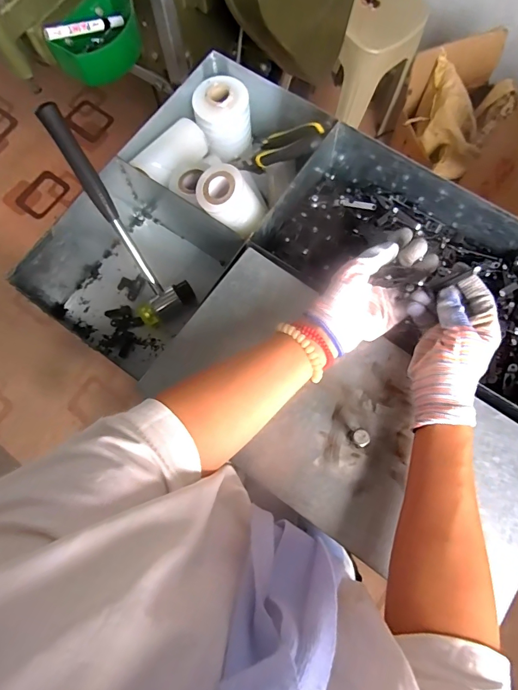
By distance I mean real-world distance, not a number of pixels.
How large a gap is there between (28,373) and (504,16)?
202.9cm

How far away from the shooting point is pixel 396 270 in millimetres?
415

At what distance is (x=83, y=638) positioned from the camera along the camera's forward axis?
0.15 metres

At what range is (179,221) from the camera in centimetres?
60.0

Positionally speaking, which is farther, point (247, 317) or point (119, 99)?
point (119, 99)

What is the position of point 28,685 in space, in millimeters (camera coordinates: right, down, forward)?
(-80, 118, 137)

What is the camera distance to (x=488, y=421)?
0.41 m

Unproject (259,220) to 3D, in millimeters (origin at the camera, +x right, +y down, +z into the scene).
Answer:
(1, -151, 487)

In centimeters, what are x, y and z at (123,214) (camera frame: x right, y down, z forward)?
(-20.3, -19.5, 59.9)

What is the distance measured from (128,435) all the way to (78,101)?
175.9 cm

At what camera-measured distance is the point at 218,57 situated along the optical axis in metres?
0.54

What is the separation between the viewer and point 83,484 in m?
0.23

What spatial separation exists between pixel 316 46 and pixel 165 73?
321 millimetres

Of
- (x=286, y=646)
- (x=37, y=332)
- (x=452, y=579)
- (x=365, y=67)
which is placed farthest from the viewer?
(x=37, y=332)

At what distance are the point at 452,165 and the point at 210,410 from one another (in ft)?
4.22

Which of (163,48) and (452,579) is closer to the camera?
(452,579)

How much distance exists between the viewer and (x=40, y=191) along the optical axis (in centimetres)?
151.7

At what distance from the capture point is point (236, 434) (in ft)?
1.11

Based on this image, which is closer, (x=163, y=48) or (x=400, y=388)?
(x=400, y=388)

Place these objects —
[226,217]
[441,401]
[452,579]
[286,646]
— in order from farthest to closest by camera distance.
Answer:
1. [226,217]
2. [441,401]
3. [452,579]
4. [286,646]

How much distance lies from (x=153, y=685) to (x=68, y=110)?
1.90 m

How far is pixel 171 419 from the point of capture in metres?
0.30

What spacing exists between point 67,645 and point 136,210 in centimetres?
56.5
